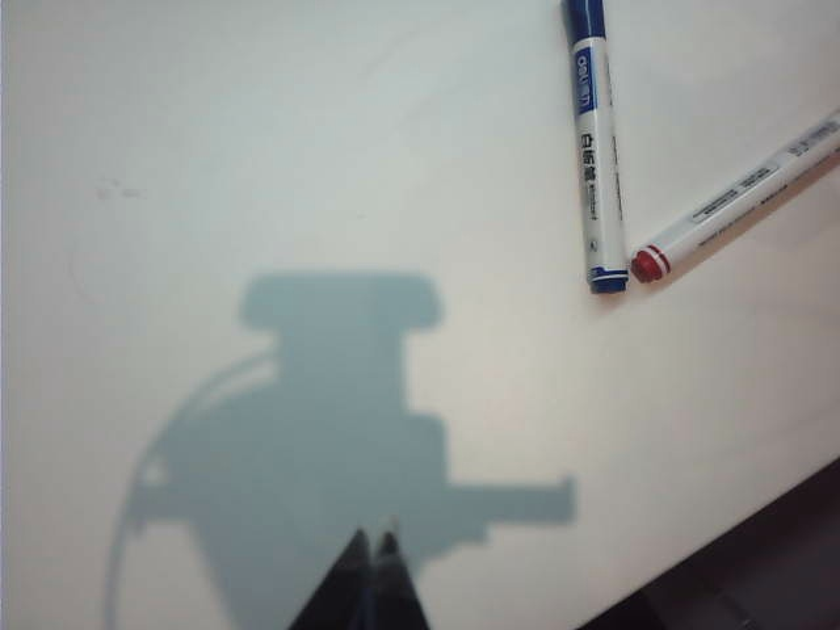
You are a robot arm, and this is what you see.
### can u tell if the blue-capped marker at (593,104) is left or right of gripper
right

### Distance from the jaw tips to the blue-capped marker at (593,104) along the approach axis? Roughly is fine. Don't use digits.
twenty-one centimetres

